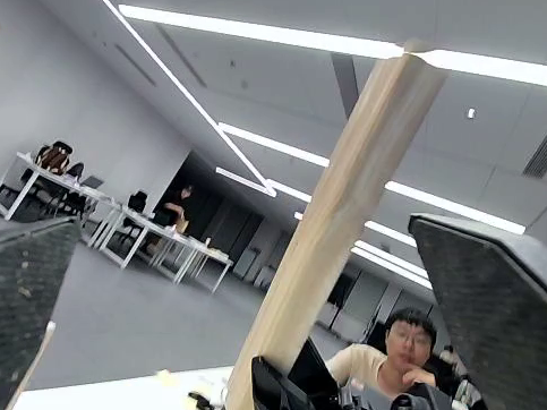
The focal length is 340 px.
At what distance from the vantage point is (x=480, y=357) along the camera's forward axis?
65 millimetres

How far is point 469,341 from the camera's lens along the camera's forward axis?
69mm

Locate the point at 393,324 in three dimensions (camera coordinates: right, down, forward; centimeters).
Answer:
(41.2, 41.1, 116.6)

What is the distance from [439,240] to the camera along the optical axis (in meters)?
0.080

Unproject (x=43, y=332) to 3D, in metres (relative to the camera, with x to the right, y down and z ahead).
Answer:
(-0.052, 0.029, 0.076)

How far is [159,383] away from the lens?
76.4 centimetres

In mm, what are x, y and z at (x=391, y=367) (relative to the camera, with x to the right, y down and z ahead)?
(392, 541, 1124)

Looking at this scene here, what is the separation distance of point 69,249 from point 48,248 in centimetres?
1.2

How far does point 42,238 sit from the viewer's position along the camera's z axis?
0.072m

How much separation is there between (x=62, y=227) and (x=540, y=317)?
97 millimetres

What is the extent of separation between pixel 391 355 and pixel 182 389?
2.312 feet

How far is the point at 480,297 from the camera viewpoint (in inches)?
2.55

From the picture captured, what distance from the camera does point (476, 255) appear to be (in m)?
0.066

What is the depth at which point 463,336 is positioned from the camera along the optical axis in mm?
70

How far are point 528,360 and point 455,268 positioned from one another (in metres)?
0.023

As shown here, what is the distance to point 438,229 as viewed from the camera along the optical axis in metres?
0.081
